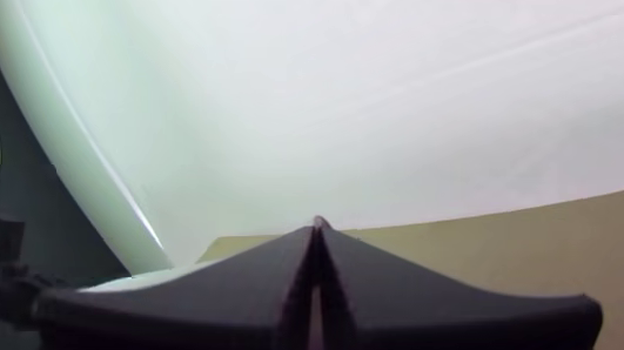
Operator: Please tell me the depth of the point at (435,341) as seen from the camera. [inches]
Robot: 1.7 inches.
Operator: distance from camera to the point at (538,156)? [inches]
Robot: 19.3 inches.
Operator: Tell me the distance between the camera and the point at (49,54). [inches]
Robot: 39.9 inches.
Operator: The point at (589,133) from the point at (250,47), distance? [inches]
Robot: 20.8 inches.
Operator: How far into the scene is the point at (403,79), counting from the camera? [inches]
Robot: 21.1 inches.
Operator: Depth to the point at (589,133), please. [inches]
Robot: 17.2 inches.
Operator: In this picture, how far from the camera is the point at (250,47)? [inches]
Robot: 24.9 inches.
